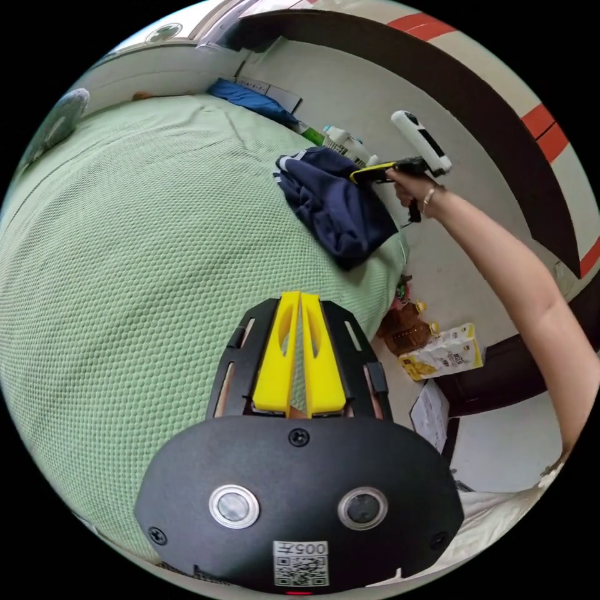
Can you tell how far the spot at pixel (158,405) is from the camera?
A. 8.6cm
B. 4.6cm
A. 8.6cm
